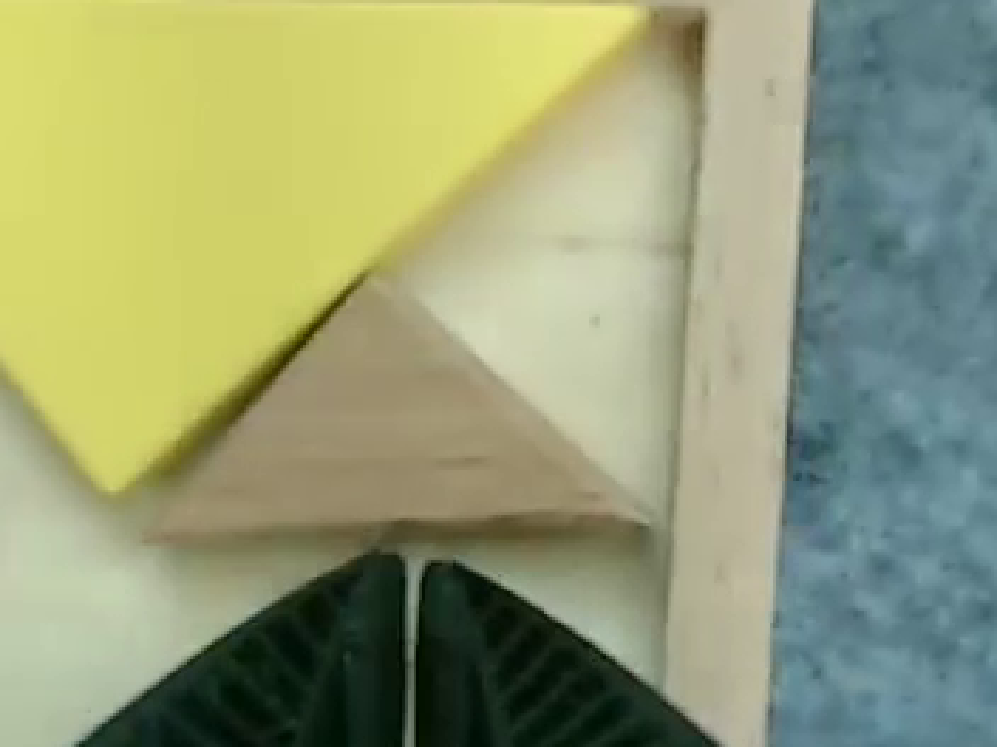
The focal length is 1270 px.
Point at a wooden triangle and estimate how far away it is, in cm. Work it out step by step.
Position in the image: (395, 434)
Edge pixels: (392, 289), (399, 527)
Size in the image = √((399 − 392)² + (527 − 289)²) = 238 px
Physical size ≈ 2.3 cm
Depth = focal length × physical size ÷ size in the image = 1270 × 2.3 ÷ 238 = 12.3 cm
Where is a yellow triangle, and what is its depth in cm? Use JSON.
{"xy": [143, 151], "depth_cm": 12.3}
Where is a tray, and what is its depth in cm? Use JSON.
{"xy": [751, 236], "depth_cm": 11.6}
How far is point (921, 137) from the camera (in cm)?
12.2
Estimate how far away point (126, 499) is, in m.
0.129
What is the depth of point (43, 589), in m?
0.130
